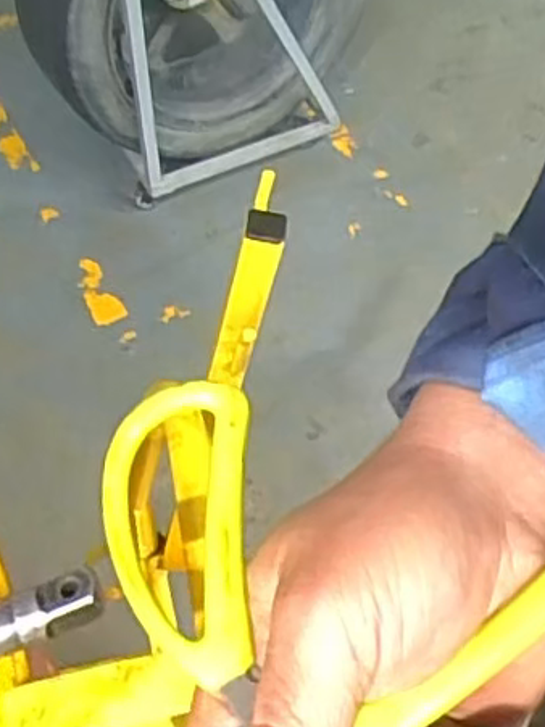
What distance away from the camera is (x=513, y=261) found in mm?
293

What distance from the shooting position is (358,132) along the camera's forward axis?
1.893 m

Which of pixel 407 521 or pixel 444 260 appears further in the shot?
pixel 444 260

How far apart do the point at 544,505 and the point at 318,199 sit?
1.566 metres

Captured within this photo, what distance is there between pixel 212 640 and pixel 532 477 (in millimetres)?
98

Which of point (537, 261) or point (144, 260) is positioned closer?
point (537, 261)

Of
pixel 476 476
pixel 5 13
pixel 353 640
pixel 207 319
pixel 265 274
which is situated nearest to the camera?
pixel 353 640

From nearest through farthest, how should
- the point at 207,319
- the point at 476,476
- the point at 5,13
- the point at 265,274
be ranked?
the point at 476,476, the point at 265,274, the point at 207,319, the point at 5,13

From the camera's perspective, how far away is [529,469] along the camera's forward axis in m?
0.272

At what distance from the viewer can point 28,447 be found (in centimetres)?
163.7

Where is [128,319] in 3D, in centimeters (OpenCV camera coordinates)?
(-25.5, -7.8, 167.6)

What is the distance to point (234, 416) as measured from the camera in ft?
0.943

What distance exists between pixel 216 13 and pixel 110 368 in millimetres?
713

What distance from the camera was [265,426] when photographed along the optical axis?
1545 mm

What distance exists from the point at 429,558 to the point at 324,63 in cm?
166.8

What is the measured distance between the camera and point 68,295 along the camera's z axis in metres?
1.713

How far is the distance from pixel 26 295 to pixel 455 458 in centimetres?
153.5

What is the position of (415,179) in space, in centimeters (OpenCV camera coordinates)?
(28.6, -36.8, 187.2)

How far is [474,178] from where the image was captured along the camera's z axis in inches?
75.14

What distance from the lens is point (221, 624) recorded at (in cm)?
25.7

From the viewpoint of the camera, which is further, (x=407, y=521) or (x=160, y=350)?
(x=160, y=350)

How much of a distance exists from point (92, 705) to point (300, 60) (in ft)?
5.030

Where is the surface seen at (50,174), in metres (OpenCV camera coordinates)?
(-0.447, -0.380, 1.879)
